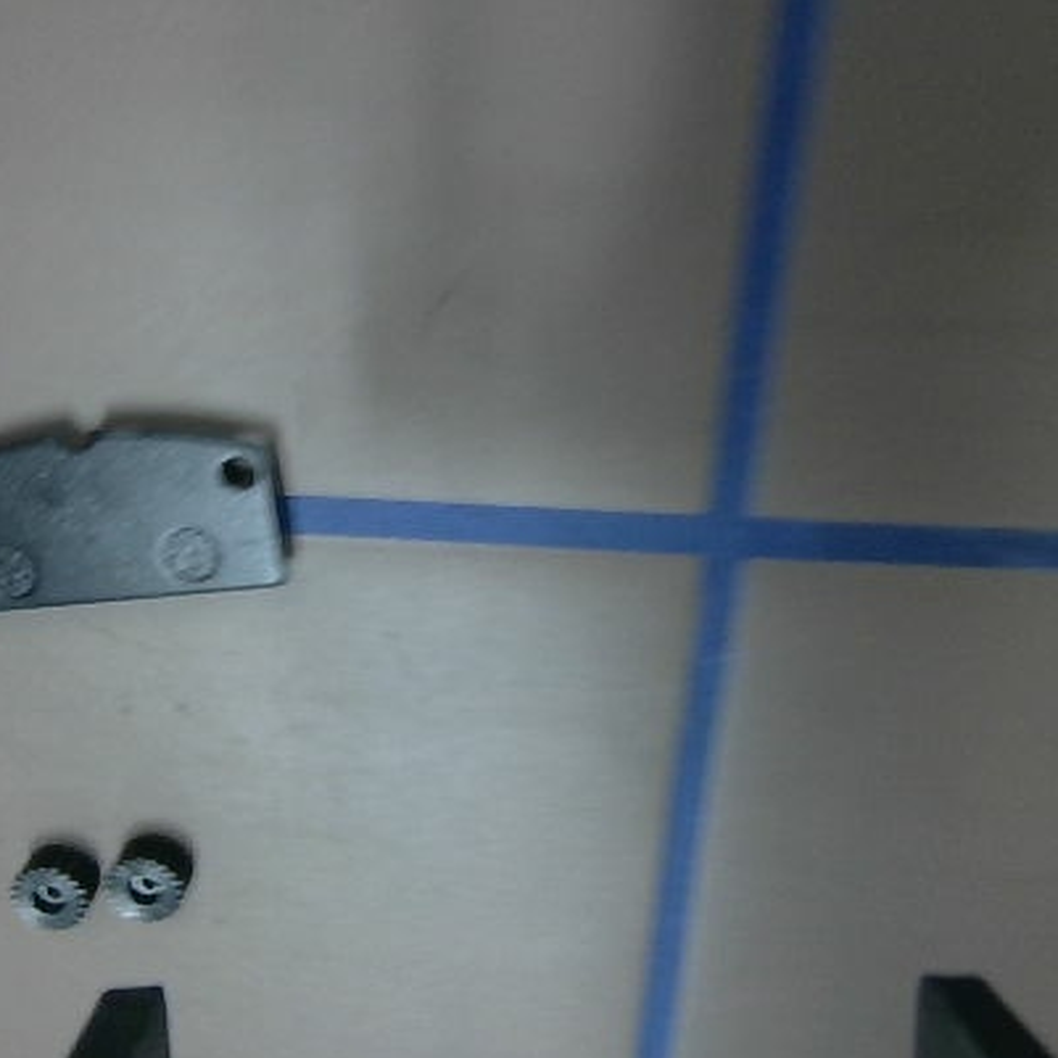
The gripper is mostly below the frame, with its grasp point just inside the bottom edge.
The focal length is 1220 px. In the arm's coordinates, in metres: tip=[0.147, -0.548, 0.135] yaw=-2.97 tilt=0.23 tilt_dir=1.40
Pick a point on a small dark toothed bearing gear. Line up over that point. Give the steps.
Small dark toothed bearing gear: at (54, 887)
Going straight down, the gripper lands at: (539, 608)
Error right in the image ≈ -0.131 m
Error up in the image ≈ -0.082 m
Image right, in the arm's axes = (cos(yaw), sin(yaw)) = (cos(-2.97), sin(-2.97)) = (-0.985, -0.171)
Image up, in the arm's axes = (-sin(yaw), cos(yaw)) = (0.171, -0.985)
Move = error right · image right + error up · image up = -0.131 · (-0.985, -0.171) + (-0.082) · (0.171, -0.985) = (0.115, 0.103) m
Target = tip + move = (0.147, -0.548) + (0.115, 0.103) = (0.262, -0.445) m
Length of the move = √(0.115² + 0.103²) = 0.154 m
Already lined up (within 0.02 m)? 0.154 ≥ 0.02, so no
